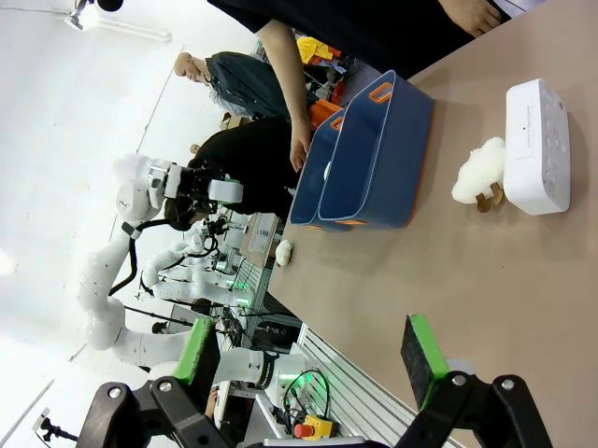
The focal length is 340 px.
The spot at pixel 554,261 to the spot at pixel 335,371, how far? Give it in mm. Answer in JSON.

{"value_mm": 753}

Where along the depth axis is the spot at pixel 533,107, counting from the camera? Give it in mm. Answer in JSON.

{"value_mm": 255}

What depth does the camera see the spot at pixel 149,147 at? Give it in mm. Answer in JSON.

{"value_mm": 4629}

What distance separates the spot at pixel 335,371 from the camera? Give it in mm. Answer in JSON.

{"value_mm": 908}

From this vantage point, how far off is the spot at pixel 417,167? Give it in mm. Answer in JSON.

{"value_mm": 534}

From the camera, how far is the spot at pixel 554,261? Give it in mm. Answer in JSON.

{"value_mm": 270}

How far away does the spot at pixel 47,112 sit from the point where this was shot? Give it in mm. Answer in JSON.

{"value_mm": 3817}

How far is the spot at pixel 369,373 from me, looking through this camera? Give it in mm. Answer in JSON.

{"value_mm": 510}

